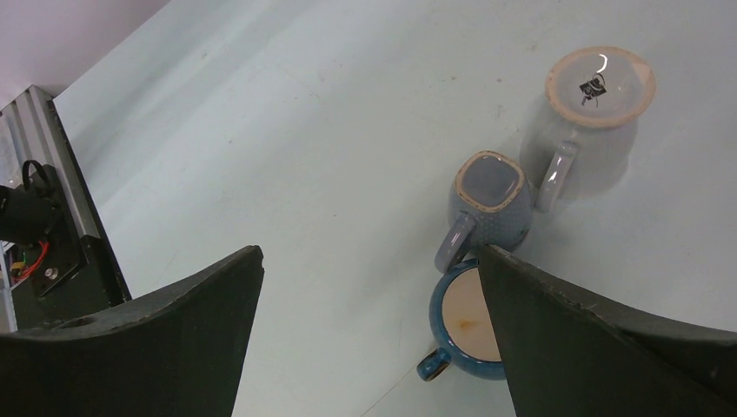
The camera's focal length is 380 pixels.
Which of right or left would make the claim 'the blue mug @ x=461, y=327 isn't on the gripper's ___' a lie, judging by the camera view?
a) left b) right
b)

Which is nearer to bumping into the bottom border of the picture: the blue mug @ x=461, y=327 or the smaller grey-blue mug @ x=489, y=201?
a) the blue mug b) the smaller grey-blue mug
a)

